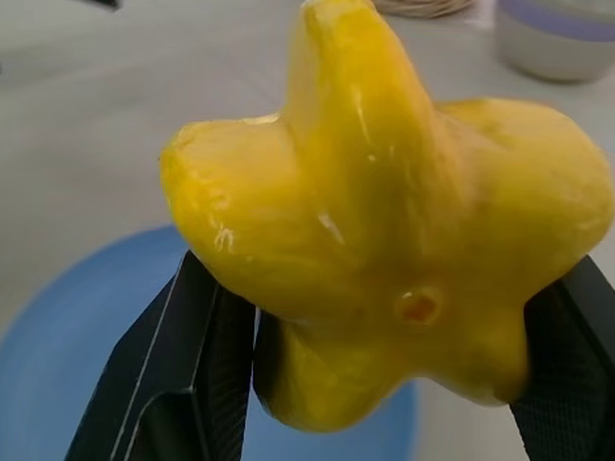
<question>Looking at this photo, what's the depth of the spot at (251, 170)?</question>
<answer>Roughly 2.5 in</answer>
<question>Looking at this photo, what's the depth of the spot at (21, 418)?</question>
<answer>Roughly 9.0 in</answer>
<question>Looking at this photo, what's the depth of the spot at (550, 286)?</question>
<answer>Roughly 2.7 in</answer>
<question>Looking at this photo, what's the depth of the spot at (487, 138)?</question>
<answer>Roughly 2.7 in</answer>
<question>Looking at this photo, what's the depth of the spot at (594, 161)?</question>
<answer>Roughly 2.6 in</answer>
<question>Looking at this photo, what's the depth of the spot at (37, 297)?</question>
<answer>Roughly 10.1 in</answer>
